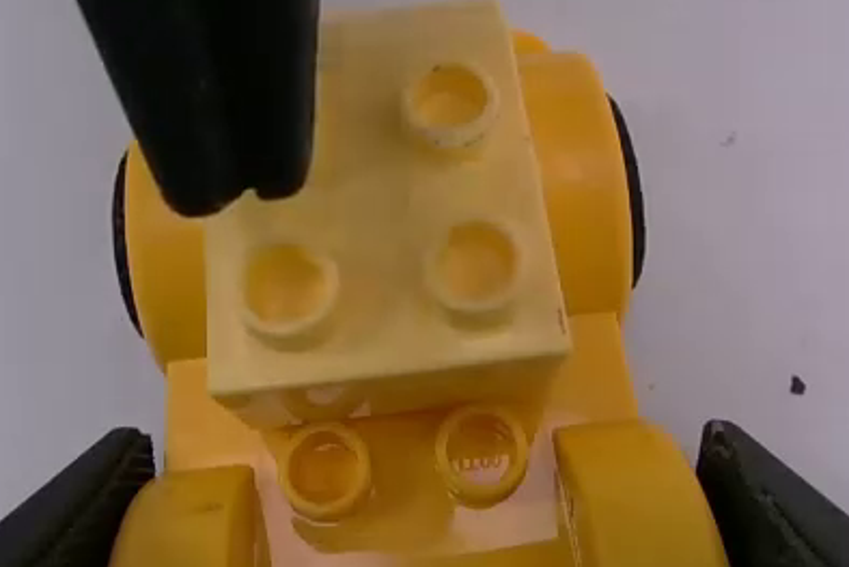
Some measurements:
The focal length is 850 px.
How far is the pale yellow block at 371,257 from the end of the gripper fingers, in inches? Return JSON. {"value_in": 1.2}
